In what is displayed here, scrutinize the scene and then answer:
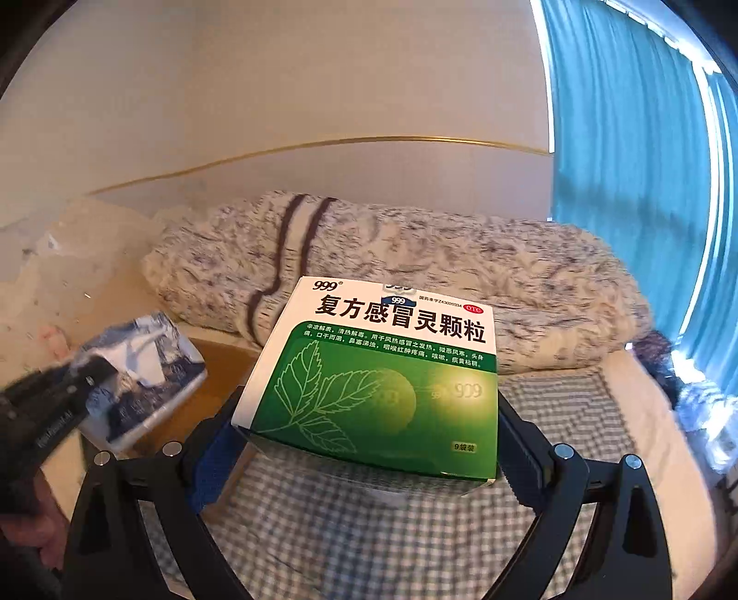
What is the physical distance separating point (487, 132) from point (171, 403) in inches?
54.02

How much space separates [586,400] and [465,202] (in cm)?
98.0

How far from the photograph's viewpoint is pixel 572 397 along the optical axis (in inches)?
18.18

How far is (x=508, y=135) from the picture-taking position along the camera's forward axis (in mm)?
982

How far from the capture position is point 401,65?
0.936m

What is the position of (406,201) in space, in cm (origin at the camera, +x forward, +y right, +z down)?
(121.5, 16.9, -49.3)

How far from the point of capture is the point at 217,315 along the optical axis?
2.357 feet

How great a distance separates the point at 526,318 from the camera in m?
0.589

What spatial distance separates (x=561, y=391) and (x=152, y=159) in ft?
6.553

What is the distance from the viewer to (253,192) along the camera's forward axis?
134.0 cm

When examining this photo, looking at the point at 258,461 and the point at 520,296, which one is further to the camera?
the point at 520,296

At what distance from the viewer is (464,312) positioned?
0.109 metres

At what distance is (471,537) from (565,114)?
1.600 metres

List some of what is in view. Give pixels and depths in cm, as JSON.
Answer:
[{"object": "green-and-white medicine box", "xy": [383, 383], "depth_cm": 9.0}]

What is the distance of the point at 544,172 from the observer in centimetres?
101.3

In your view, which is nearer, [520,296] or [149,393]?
[149,393]

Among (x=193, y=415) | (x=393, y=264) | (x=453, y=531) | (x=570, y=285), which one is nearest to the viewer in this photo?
(x=453, y=531)

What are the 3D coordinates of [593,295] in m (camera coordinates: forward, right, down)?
(0.570, 0.583, -0.038)
